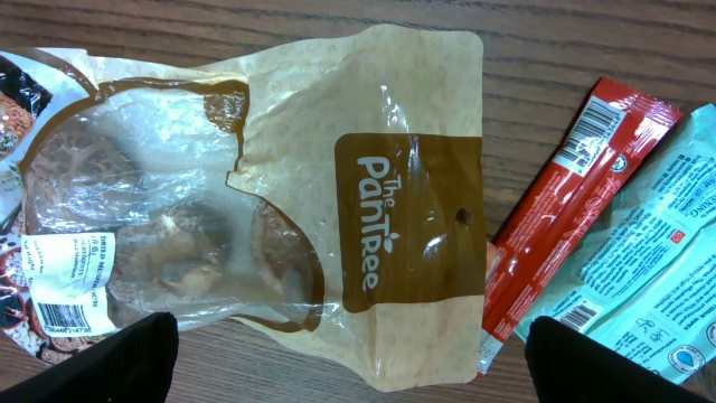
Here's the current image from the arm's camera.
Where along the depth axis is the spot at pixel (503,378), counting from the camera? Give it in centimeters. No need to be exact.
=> Its depth is about 20 centimeters.
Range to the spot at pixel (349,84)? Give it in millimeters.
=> The depth is 150 millimeters.
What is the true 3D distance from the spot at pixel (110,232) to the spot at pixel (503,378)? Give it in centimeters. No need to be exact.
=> I get 21 centimeters.
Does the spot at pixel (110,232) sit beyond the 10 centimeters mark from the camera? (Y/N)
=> Y
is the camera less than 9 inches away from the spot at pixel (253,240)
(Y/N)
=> Y
